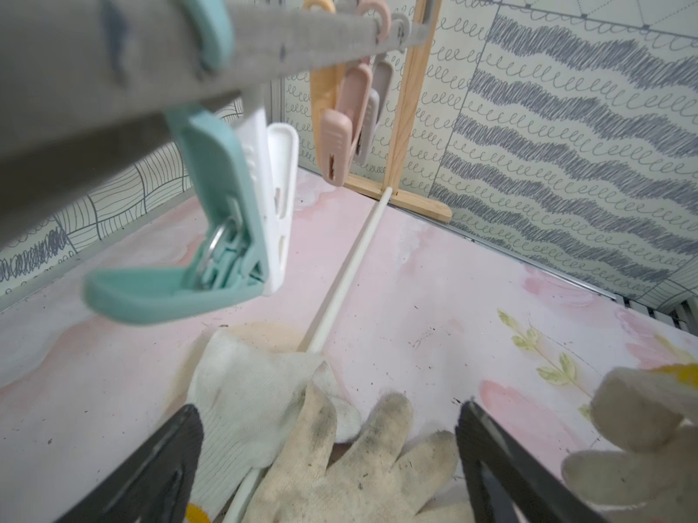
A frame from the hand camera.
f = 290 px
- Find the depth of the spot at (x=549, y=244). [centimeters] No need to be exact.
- About 51 cm from the camera.
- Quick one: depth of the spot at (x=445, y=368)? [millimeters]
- Approximately 314 mm.
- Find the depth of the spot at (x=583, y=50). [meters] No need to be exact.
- 0.36 m.
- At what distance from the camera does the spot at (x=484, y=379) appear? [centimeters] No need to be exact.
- I'd estimate 31 cm.
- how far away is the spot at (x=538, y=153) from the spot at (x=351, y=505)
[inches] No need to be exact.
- About 18 in, straight-line.
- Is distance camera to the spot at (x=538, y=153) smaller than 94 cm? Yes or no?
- Yes.
